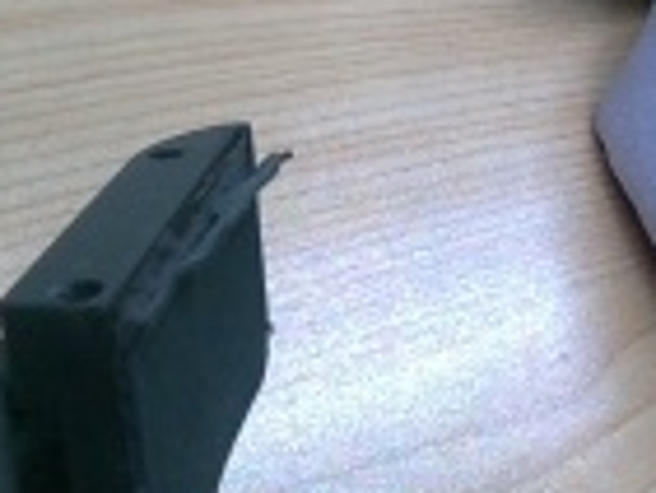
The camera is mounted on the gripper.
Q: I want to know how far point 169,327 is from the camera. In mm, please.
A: About 82 millimetres.
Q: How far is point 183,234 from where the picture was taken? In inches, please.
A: Somewhere near 3.5 inches.
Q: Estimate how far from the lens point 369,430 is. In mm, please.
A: It's about 158 millimetres away.
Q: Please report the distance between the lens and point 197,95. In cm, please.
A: 18.0 centimetres from the camera.
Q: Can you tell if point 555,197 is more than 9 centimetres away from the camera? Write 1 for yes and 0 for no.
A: 1
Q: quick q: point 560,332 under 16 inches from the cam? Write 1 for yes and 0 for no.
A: 1
